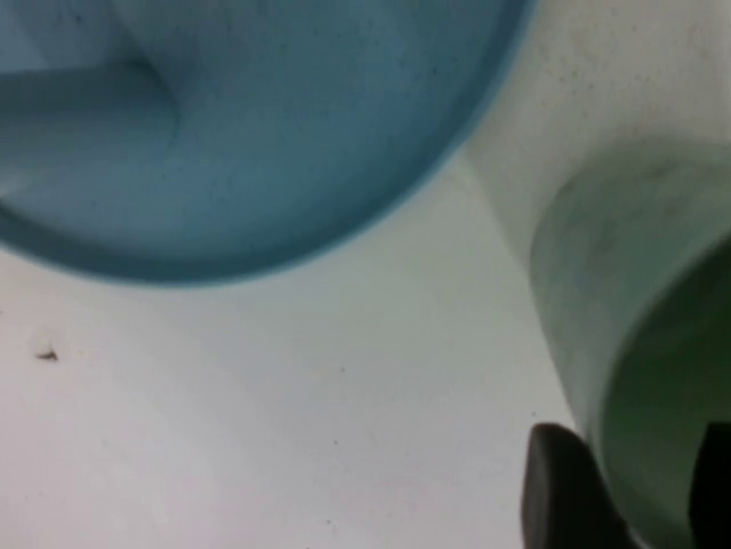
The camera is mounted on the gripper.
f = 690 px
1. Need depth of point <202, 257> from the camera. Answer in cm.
19.0 centimeters
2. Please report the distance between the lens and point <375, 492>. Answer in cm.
22.2 centimeters
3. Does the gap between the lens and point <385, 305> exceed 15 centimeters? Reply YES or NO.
YES
